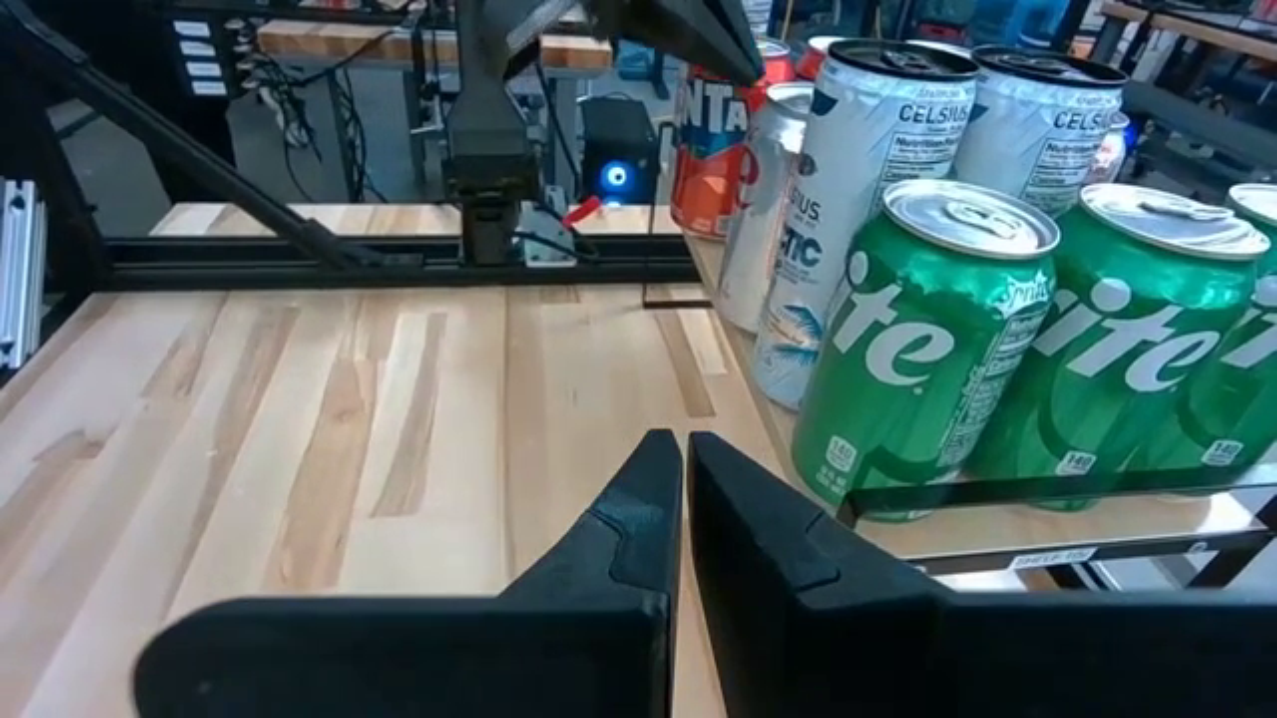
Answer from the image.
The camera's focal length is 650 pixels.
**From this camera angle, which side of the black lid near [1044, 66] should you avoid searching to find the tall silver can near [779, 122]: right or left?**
right

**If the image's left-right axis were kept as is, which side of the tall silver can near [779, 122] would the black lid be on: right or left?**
right

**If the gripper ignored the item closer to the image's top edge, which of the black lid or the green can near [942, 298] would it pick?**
the green can

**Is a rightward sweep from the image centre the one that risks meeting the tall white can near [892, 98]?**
yes

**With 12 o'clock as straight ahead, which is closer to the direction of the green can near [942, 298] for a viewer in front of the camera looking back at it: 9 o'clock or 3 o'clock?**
9 o'clock

